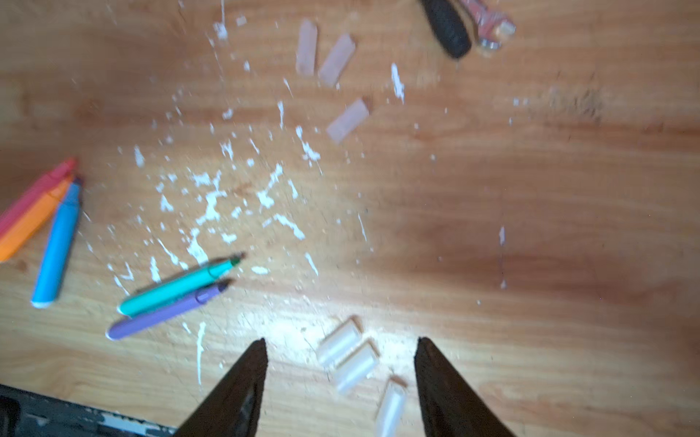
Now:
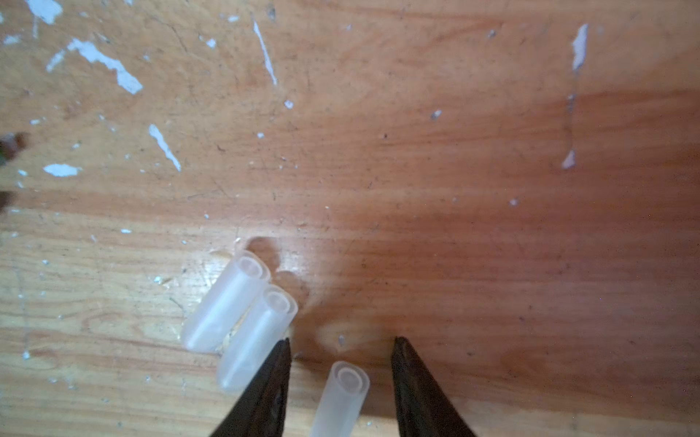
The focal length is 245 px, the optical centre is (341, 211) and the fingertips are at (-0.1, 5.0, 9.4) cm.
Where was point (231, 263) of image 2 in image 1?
[340, 325]
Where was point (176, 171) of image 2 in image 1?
[315, 275]
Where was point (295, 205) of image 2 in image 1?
[372, 296]
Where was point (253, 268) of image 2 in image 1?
[352, 329]
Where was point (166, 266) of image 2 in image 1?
[304, 321]
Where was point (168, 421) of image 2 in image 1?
[293, 413]
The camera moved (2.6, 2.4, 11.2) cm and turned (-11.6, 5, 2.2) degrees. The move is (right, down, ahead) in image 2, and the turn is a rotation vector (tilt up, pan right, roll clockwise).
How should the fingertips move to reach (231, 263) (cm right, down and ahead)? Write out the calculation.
Match in image 1: (340, 325)
Lens distortion: small
Corrected for the turn = (340, 325) rotated by (11.6, -5, -2.2) degrees = (322, 270)
Disparity in x = 322 - 231 = 91 px
Pixels from centre = 322 - 341 = -19 px
Depth = (focal length · move right - pixels from centre · move ahead) / disparity = (245 · 2.6 - (-19) · 11.2) / 91 = (637 - (-212.8)) / 91 = 849.8 / 91 = 9.3 cm
Right of the camera = (x - centre x) · depth / focal length = (231 - 341) · 9.3 / 245 = -4.2 cm
Down from the camera = (y - centre y) · depth / focal length = (263 - 211) · 9.3 / 245 = 2.0 cm
Offset = (right, down, depth) - fingertips = (-4.2, 2.0, 9.3) - (-0.1, 5.0, 9.4) = (-4.1, -3.0, -0.1) cm
Between the fingers? no
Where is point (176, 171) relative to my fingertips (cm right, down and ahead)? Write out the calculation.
Match in image 1: (315, 275)
Lens distortion: small
Corrected for the turn = (315, 275) rotated by (11.6, -5, -2.2) degrees = (296, 226)
Disparity in x = 296 - 176 = 120 px
Pixels from centre = 296 - 341 = -45 px
Depth = (focal length · move right - pixels from centre · move ahead) / disparity = (245 · 2.6 - (-45) · 11.2) / 120 = (637 - (-504)) / 120 = 1141 / 120 = 9.5 cm
Right of the camera = (x - centre x) · depth / focal length = (176 - 341) · 9.5 / 245 = -6.4 cm
Down from the camera = (y - centre y) · depth / focal length = (171 - 211) · 9.5 / 245 = -1.6 cm
Offset = (right, down, depth) - fingertips = (-6.4, -1.6, 9.5) - (-0.1, 5.0, 9.4) = (-6.3, -6.6, 0.1) cm
Between the fingers? no
